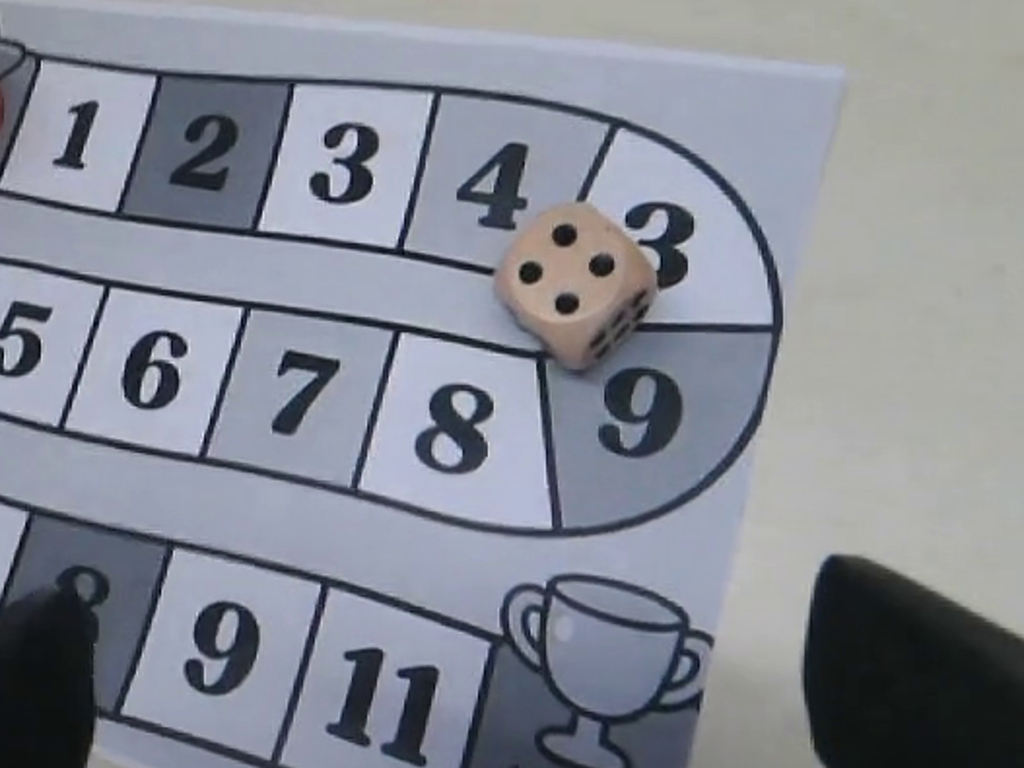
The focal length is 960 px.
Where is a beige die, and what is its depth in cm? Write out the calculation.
Location: (576, 288)
Endpoints: (521, 226), (627, 332)
Span in pixels = √((627 - 521)² + (332 - 226)²) = 150 px
Actual span ≈ 3.6 cm
Distance = focal length × actual span / span in pixels = 960 × 3.6 / 150 = 23.0 cm
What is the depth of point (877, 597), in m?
0.10
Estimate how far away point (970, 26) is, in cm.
23.3
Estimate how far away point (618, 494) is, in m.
0.23
